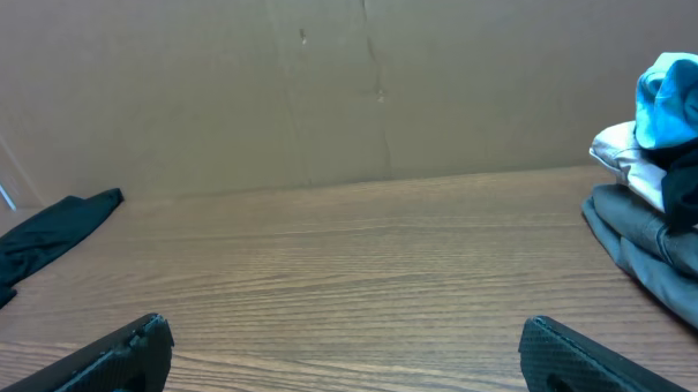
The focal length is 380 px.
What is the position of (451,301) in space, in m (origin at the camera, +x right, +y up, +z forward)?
(0.098, -0.101, 0.360)

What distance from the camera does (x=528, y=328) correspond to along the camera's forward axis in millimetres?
93

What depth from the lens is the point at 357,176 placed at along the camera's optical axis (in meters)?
0.667

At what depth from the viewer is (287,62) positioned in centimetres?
59.4

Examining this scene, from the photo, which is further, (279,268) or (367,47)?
(367,47)

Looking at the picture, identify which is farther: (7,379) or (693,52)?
(693,52)

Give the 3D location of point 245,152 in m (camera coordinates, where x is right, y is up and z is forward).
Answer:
(-0.190, 0.079, 0.685)

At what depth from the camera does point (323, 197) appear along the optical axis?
2.073ft

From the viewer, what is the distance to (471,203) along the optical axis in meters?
0.523

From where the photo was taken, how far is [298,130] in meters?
0.646

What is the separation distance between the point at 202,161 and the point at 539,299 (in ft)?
1.991

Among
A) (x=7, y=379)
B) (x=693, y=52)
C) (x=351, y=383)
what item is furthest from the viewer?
(x=693, y=52)

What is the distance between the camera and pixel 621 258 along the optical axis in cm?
36.3

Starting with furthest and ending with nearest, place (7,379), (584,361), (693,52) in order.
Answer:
(693,52), (7,379), (584,361)

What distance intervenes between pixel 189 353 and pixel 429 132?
45.6 centimetres

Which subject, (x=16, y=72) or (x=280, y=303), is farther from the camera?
(x=16, y=72)

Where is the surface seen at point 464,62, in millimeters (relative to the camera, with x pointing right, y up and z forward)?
(169, 195, 550)

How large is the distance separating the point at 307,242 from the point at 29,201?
775 mm

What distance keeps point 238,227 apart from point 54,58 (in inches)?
18.72

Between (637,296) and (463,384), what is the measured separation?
7.09 inches

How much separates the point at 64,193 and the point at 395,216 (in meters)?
0.760

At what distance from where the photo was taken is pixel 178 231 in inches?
24.15

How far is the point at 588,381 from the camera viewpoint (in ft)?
0.230
